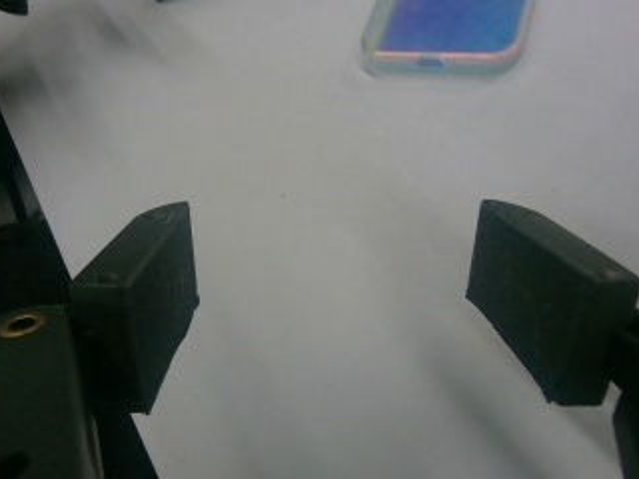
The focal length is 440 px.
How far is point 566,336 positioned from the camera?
76mm

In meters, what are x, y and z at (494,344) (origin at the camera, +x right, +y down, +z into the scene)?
(0.059, 0.036, 0.149)

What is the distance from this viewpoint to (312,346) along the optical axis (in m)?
0.170

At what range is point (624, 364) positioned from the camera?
7.2 centimetres

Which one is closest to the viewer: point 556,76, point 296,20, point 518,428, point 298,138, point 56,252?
point 518,428

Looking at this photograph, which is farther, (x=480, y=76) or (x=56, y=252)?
(x=56, y=252)

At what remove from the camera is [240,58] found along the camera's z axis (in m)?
0.255

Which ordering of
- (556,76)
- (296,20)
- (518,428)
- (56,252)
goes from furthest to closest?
(56,252), (296,20), (556,76), (518,428)

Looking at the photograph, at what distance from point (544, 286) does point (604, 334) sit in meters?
0.012

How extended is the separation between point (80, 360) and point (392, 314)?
0.119 meters

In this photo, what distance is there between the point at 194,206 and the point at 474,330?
144mm

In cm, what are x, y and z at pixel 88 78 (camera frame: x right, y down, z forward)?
(-16.6, -11.5, 30.3)

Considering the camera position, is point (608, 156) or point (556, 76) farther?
point (556, 76)

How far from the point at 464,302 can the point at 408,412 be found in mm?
43

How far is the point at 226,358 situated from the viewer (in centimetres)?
18.0

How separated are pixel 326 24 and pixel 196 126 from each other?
93 millimetres

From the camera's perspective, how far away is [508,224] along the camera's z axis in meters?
0.090

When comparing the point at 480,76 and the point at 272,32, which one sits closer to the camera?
the point at 480,76

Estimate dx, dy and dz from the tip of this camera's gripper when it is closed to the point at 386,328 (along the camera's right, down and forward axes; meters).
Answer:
(0.020, 0.027, 0.051)

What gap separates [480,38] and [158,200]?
178 millimetres

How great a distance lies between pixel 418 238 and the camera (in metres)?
0.174

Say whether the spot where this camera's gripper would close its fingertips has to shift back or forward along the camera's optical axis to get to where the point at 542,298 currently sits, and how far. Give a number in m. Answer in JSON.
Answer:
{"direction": "back", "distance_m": 0.031}

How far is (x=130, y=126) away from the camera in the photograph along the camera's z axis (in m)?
0.265

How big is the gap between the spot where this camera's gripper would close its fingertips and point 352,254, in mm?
68

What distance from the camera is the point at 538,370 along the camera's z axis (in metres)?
0.084

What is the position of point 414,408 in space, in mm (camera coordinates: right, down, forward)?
(32, 58, 149)

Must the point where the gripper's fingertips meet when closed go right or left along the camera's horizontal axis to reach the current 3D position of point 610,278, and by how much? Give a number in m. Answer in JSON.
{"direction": "right", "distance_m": 0.042}
